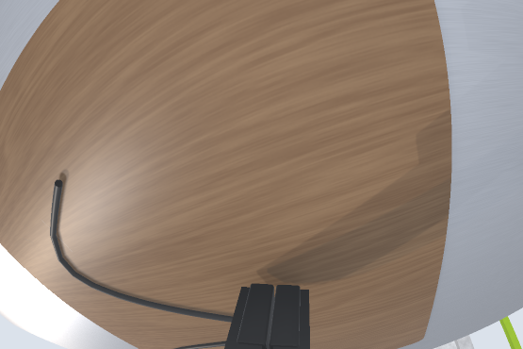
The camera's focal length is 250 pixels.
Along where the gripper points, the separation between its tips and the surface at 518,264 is 1in.
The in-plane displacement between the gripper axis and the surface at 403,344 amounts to 5in right and 5in down.
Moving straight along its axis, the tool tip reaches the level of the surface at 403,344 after 2in.
